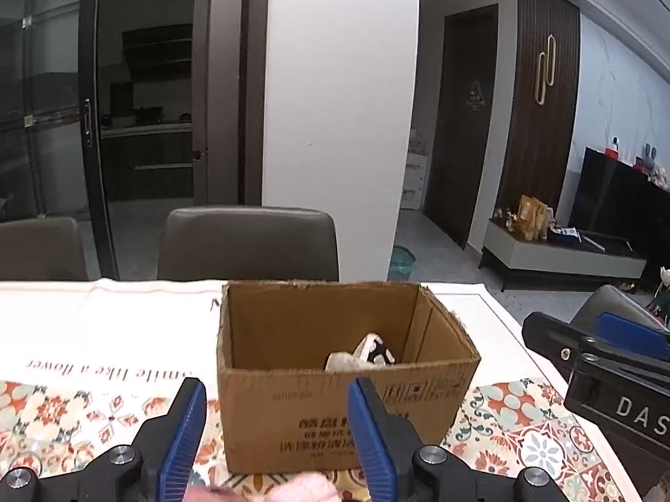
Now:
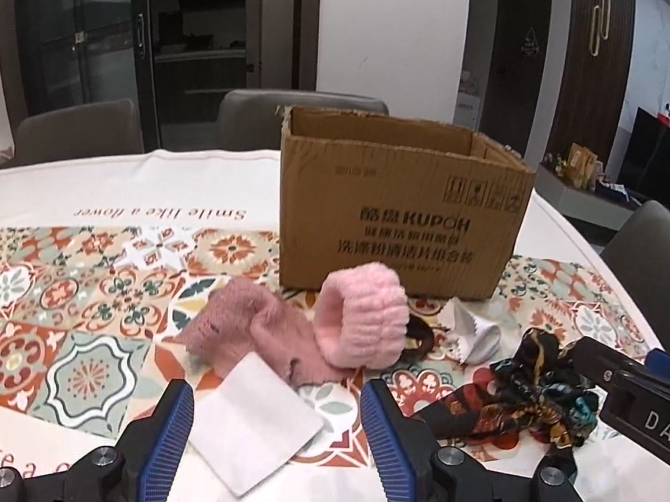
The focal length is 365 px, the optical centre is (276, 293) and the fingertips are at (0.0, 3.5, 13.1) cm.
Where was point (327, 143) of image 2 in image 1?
[261, 375]
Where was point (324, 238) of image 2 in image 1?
[266, 442]
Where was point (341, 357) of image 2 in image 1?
out of view
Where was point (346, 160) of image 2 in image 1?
[281, 388]
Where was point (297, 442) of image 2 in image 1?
out of view
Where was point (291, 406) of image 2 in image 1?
out of view
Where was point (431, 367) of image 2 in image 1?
out of view
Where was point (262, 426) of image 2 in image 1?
out of view
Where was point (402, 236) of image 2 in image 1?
[341, 434]
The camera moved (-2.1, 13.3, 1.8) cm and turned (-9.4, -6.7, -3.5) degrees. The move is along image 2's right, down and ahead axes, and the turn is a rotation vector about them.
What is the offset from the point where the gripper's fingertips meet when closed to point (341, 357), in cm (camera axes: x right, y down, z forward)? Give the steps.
In image 1: out of view, so can't triangulate
Depth ≈ 26.7 cm
Right of the camera = (x − centre x) × depth ÷ focal length = (341 − 276) × 26.7 ÷ 365 = 4.8 cm
Down from the camera = (y − centre y) × depth ÷ focal length = (357 − 293) × 26.7 ÷ 365 = 4.7 cm
From the fingertips = (right, down, depth) − fingertips = (4.8, 4.7, 26.7) − (0.0, 3.5, 13.1) = (4.8, 1.2, 13.6) cm
Between the fingers? no
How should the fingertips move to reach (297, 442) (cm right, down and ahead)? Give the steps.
In image 1: out of view, so can't triangulate
Depth ≈ 23.4 cm
Right of the camera ≈ 1.4 cm
Down from the camera ≈ 10.1 cm
From the fingertips = (right, down, depth) − fingertips = (1.4, 10.1, 23.4) − (0.0, 3.5, 13.1) = (1.4, 6.6, 10.3) cm
Between the fingers? no
